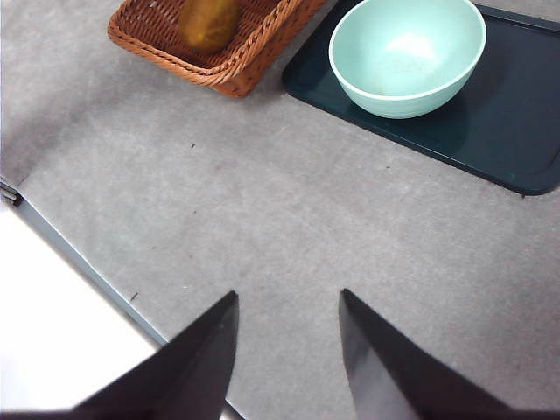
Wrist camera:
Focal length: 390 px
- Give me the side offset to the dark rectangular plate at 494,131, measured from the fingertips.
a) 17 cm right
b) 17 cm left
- a) 17 cm right
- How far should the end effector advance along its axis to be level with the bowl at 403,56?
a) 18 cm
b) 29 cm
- b) 29 cm
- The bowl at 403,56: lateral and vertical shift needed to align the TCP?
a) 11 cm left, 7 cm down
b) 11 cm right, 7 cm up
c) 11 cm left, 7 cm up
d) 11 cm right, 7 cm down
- b) 11 cm right, 7 cm up
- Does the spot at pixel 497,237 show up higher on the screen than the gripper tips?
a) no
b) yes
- b) yes
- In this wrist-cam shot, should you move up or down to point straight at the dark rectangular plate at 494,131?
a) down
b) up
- b) up
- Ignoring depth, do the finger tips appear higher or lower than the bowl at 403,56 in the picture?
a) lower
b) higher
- a) lower
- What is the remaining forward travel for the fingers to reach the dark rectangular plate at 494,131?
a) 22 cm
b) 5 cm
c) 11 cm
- a) 22 cm
